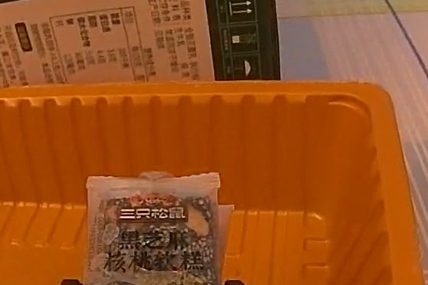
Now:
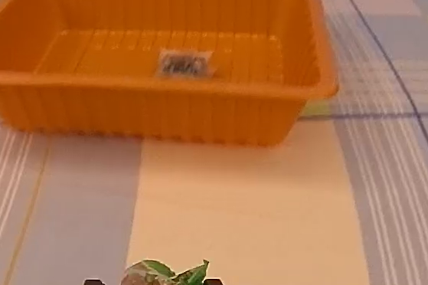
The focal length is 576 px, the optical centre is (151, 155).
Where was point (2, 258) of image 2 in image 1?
out of view
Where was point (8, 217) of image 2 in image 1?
out of view
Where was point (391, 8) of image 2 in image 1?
out of view
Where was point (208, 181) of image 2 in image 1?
out of view
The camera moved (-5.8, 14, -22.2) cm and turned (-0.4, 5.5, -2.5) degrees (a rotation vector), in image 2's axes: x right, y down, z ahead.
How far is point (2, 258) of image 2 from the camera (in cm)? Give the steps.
Match in image 1: out of view, so can't triangulate
Depth ~ 34.6 cm
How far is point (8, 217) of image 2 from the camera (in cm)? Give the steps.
Match in image 1: out of view, so can't triangulate
Depth ~ 37.3 cm
